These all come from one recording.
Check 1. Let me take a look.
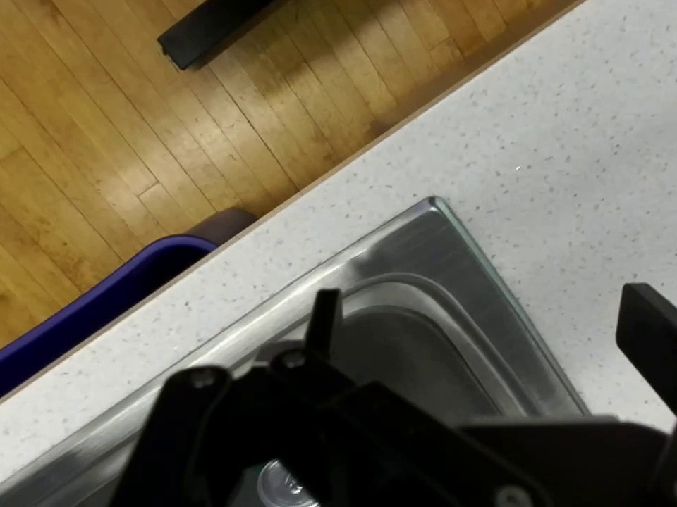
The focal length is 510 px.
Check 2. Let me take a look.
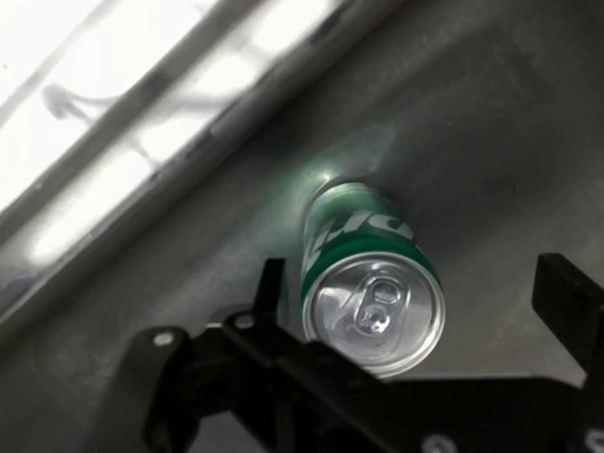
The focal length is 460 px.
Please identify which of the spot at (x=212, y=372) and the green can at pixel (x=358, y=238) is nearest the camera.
the spot at (x=212, y=372)

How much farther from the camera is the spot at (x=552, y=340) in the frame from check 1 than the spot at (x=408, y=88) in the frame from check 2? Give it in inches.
3.6 inches

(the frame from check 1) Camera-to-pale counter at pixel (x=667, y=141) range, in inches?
11.9 inches

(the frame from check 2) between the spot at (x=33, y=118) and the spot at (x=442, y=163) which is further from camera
the spot at (x=442, y=163)

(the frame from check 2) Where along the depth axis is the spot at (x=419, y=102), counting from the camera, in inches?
9.5 inches

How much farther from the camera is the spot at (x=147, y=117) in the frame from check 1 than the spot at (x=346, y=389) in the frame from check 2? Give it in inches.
40.5 inches

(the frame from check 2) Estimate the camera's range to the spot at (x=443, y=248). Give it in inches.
10.7 inches

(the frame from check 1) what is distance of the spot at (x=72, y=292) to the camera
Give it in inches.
47.3 inches

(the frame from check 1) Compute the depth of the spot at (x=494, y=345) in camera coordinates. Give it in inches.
12.9 inches

